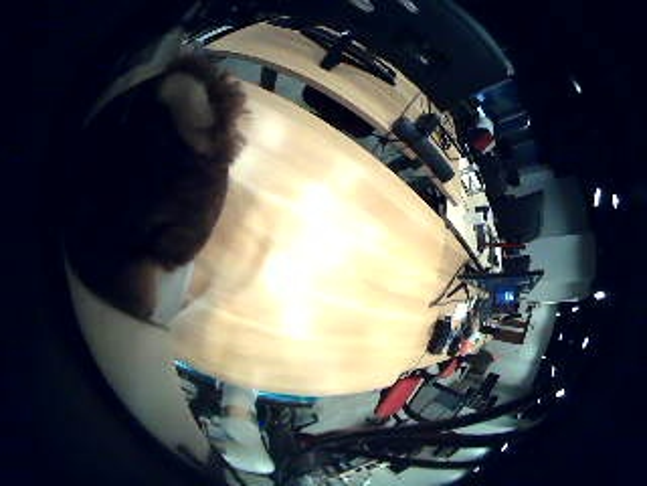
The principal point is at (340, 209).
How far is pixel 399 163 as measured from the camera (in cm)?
97.5

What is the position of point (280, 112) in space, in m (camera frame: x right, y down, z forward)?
(-0.158, -0.303, 0.338)

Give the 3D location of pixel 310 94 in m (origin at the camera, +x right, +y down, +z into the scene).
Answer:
(-0.156, -0.726, 0.679)

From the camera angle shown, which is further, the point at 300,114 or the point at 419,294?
the point at 419,294

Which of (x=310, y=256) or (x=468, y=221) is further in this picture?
(x=468, y=221)

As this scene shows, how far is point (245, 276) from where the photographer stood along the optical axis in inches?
10.76

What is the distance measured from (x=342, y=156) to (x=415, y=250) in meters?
0.392

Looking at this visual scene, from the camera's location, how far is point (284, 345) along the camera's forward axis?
282mm

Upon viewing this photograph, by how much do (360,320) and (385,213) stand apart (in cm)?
31.8

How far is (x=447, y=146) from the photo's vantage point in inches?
21.82

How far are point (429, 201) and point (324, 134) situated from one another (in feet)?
5.355

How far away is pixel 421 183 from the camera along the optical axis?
1.072 metres

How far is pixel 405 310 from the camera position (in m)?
0.449

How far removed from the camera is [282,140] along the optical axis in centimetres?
33.6

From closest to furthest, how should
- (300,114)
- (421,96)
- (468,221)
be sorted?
(300,114), (421,96), (468,221)

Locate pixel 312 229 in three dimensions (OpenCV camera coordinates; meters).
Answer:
(-0.059, 0.015, 0.347)

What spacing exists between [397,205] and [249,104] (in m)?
0.536

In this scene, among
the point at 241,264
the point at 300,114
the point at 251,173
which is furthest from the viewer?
the point at 300,114

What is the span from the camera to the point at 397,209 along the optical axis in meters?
0.473

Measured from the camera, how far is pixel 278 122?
33.4cm

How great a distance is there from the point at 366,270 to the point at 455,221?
0.710 metres

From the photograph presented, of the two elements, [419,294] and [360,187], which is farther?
[419,294]

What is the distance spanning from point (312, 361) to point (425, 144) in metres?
0.700
